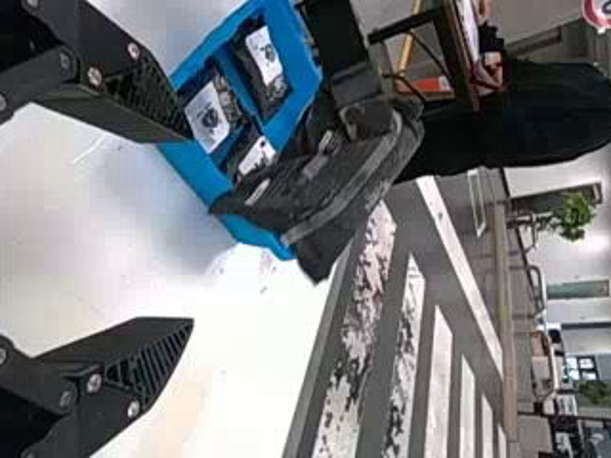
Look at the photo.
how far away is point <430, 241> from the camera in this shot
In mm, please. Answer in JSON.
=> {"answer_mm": 4084}
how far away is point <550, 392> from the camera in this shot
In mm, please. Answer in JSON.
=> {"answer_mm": 7262}
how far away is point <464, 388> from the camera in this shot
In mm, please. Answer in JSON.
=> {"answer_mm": 4207}
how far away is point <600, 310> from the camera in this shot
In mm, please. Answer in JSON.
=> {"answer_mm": 7493}
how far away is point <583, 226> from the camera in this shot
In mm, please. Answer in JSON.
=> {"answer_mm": 7042}
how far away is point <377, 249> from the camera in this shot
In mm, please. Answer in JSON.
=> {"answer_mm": 2876}
